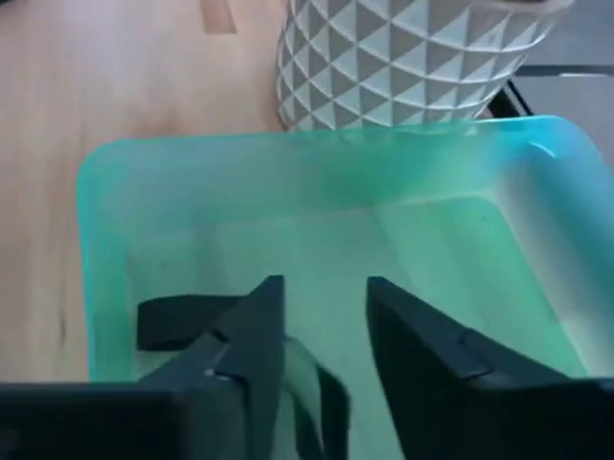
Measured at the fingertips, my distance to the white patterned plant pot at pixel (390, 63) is 5 in.
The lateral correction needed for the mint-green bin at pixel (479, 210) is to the right.
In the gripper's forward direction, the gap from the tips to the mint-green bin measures 7 in.
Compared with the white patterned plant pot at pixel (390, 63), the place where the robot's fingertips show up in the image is lower.
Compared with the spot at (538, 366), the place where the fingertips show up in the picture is higher.
